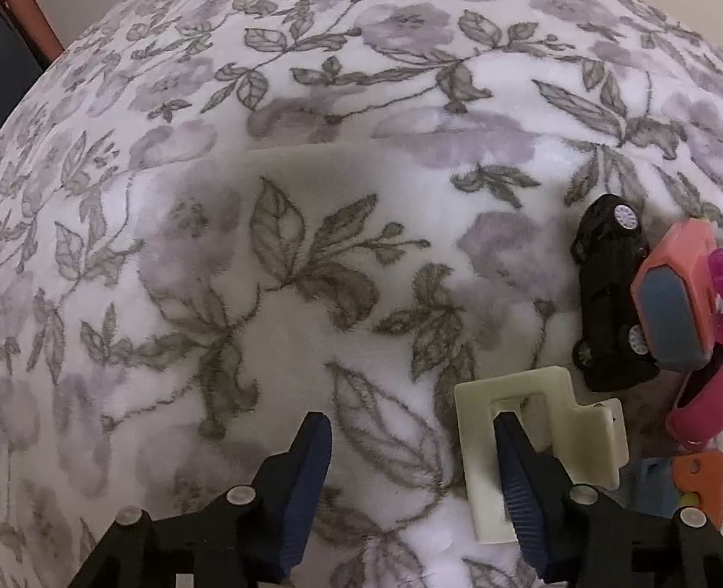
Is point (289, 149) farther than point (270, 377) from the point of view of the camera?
Yes

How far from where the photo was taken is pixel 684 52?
185 millimetres

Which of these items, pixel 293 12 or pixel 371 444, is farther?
pixel 293 12

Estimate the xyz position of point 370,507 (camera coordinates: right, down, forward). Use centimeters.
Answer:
(0.2, 7.6, 12.4)

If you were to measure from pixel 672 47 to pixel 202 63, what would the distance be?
364 millimetres

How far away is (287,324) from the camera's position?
0.152 metres

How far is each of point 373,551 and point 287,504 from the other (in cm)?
6.7

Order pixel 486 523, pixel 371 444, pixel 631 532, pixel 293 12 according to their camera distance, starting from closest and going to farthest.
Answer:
pixel 631 532 < pixel 486 523 < pixel 371 444 < pixel 293 12

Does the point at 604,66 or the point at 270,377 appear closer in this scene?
the point at 270,377

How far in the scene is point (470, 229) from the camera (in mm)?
155

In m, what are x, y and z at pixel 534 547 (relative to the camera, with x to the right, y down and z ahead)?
(0.037, 0.056, 0.066)

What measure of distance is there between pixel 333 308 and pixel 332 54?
0.167m

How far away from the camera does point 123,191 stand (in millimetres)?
188

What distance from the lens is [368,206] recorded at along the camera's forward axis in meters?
0.163

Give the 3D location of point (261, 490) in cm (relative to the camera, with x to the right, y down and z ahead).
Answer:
(-2.4, 4.4, 7.8)

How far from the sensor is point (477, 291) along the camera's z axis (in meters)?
0.145

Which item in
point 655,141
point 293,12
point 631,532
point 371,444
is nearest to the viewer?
point 631,532

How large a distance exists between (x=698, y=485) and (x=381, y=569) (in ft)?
0.393

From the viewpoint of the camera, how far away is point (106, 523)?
0.133 metres

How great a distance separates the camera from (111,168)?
21.1cm

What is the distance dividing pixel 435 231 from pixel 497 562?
13.2cm

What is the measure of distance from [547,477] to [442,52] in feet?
0.740

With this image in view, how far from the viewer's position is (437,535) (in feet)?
0.383
